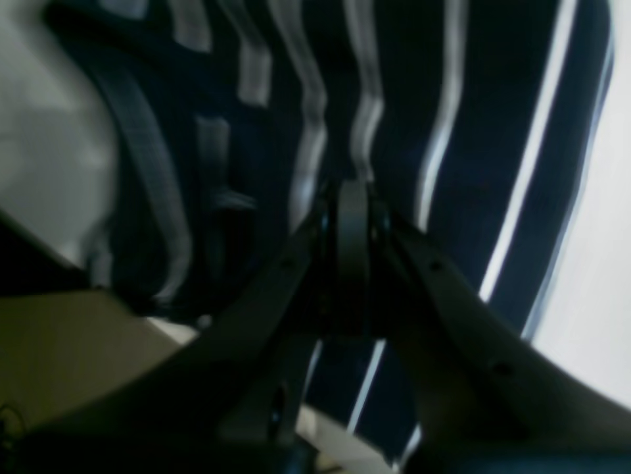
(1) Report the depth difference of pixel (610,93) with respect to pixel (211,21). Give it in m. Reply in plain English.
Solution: Approximately -0.061 m.
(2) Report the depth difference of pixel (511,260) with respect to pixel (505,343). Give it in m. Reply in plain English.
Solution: Approximately 0.093 m.
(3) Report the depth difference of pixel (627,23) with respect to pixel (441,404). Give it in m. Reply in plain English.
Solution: Approximately 0.063 m.
